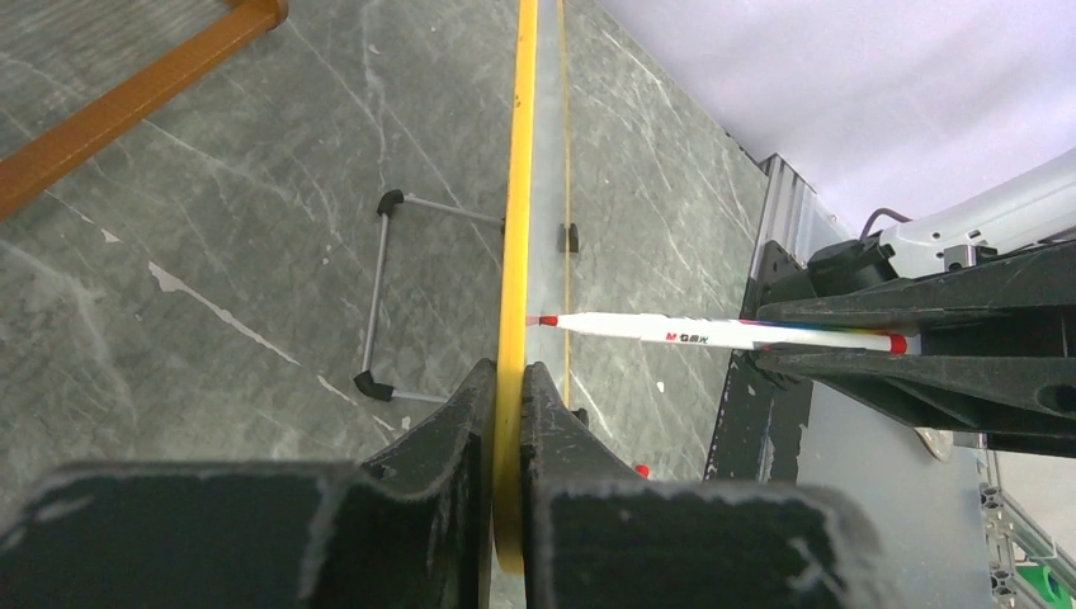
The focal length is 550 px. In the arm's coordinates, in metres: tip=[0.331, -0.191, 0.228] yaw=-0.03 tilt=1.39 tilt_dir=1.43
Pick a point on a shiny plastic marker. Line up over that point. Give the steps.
Shiny plastic marker: pixel (745, 335)
Going straight down, the gripper lands at: (328, 482)
Error right in the image ≈ 0.083 m
Error up in the image ≈ 0.026 m
Image right, in the arm's axes = (cos(yaw), sin(yaw)) = (cos(-0.03), sin(-0.03)) = (1.000, -0.030)
Image up, in the arm's axes = (-sin(yaw), cos(yaw)) = (0.030, 1.000)
Move = error right * image right + error up * image up = 0.083 * (1.000, -0.030) + 0.026 * (0.030, 1.000) = (0.084, 0.024) m
New position = tip + move = (0.331, -0.191) + (0.084, 0.024) = (0.415, -0.167) m
Length of the move = sqrt(0.084^2 + 0.024^2) = 0.087 m
Lined up already (within 0.02 m)? 0.087 >= 0.02, so no
